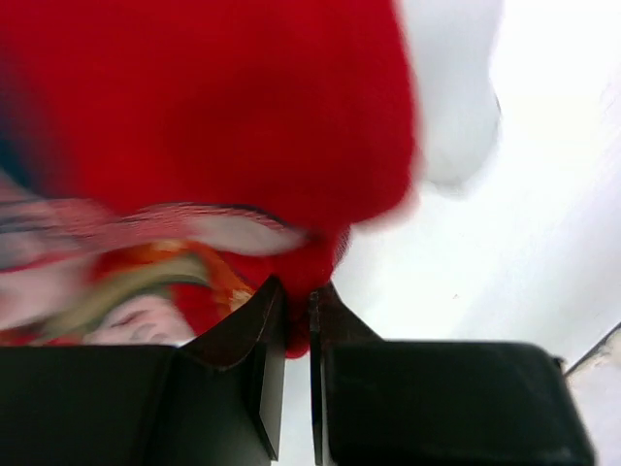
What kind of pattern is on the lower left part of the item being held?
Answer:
Blurry multicoloured printed shapes
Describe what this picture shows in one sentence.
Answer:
A dark two-fingered gripper is pinching the edge of a red, patterned piece of fabric above a pale white surface.
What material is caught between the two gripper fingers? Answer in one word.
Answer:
Fabric
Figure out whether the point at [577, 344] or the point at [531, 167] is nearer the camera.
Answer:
point at [531, 167]
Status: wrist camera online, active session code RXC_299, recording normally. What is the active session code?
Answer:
RXC_299
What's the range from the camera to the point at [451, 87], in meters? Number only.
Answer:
0.224
